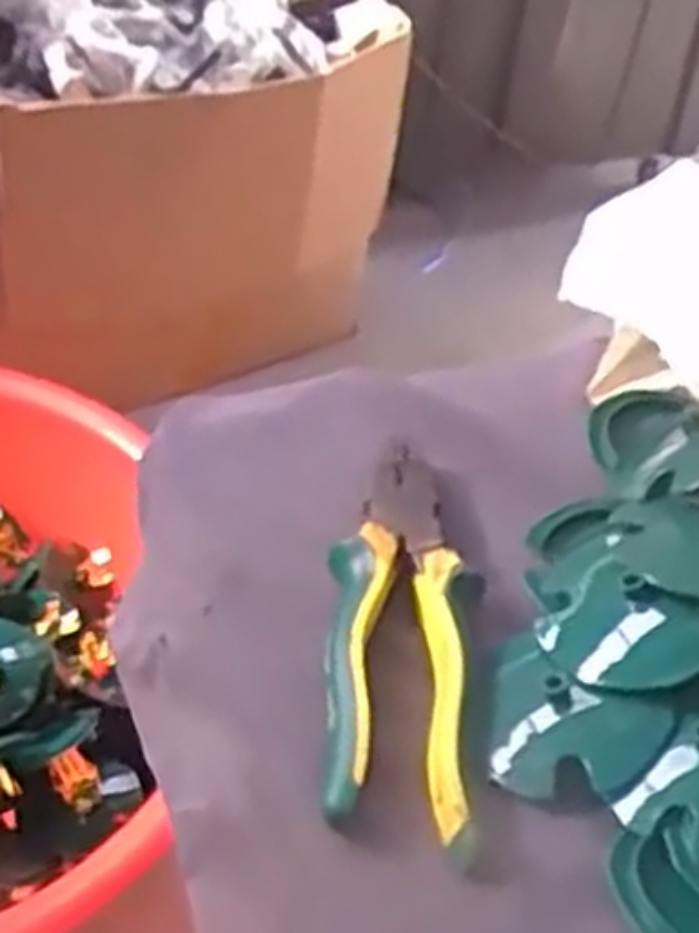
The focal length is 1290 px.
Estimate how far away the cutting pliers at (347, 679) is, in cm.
49.8
